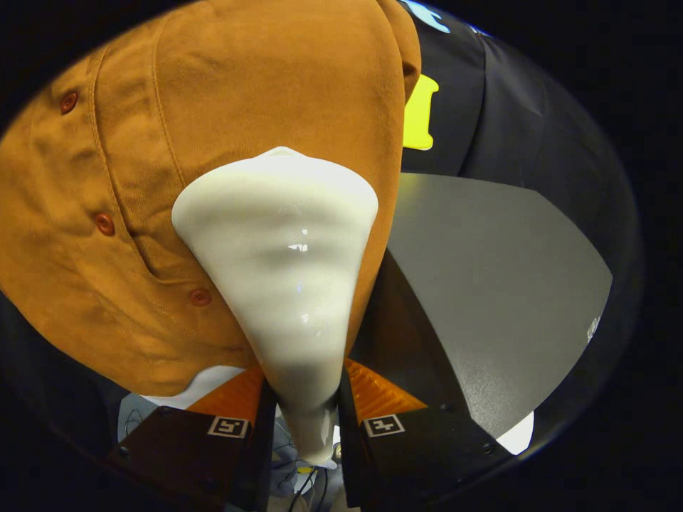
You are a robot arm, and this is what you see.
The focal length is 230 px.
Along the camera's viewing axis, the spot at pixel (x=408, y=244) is 0.17 meters out.
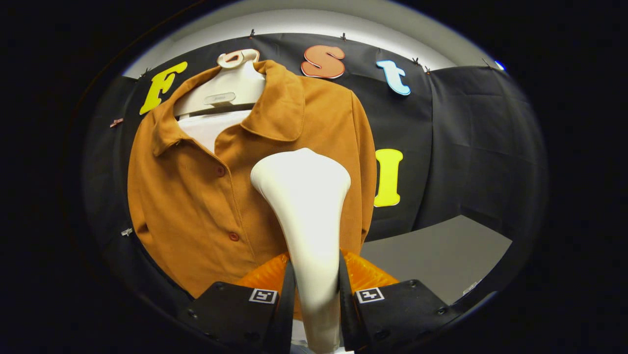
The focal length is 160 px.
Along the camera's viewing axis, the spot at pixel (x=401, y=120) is 0.70 meters out.
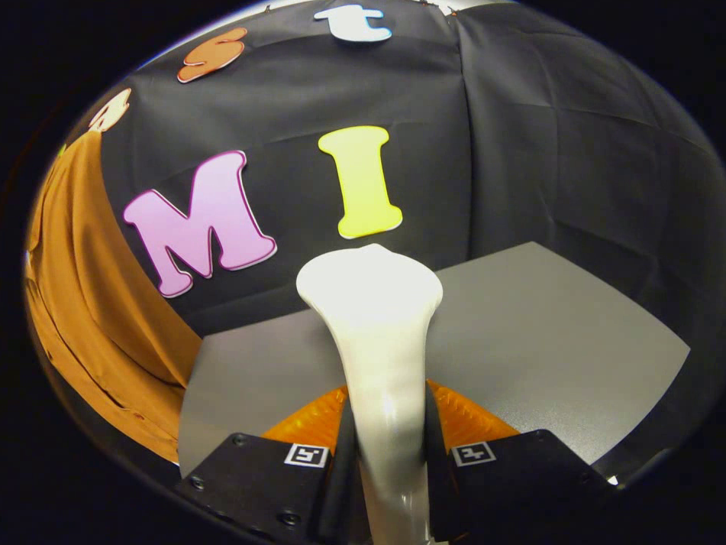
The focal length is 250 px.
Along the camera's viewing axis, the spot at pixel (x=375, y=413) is 0.10 meters out.
